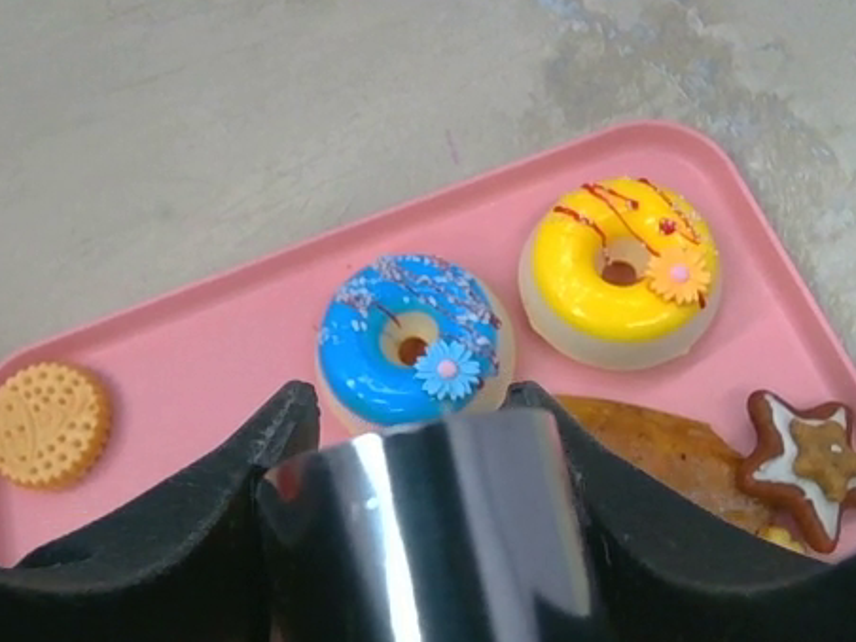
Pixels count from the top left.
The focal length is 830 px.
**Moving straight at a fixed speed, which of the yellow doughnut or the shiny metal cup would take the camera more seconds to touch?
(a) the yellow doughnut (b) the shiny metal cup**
(a)

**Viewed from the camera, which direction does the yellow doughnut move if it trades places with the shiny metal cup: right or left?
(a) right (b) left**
(b)

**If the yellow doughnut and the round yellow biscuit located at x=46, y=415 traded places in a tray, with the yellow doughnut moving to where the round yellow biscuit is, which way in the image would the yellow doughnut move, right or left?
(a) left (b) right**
(a)

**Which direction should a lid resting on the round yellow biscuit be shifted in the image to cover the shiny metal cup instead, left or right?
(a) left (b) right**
(b)

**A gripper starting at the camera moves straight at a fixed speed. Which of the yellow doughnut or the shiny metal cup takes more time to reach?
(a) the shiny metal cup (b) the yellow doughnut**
(b)

